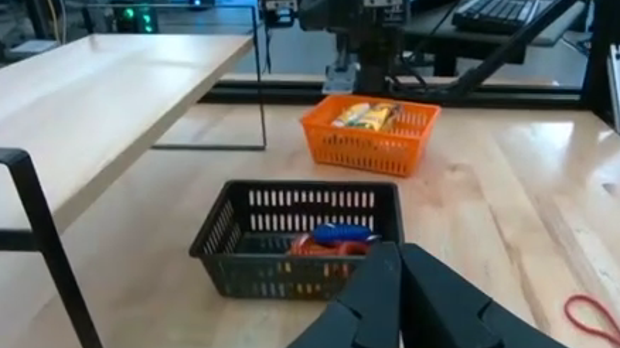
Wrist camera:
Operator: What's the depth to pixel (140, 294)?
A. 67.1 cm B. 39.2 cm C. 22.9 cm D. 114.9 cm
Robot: B
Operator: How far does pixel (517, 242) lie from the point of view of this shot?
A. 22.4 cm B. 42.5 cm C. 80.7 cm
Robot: B
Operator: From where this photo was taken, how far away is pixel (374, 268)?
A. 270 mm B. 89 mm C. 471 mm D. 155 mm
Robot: B
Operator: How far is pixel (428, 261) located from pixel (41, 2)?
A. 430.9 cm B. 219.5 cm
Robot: A
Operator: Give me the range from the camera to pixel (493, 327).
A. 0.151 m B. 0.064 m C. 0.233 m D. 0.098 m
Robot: B
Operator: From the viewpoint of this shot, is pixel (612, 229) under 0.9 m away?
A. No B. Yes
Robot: B
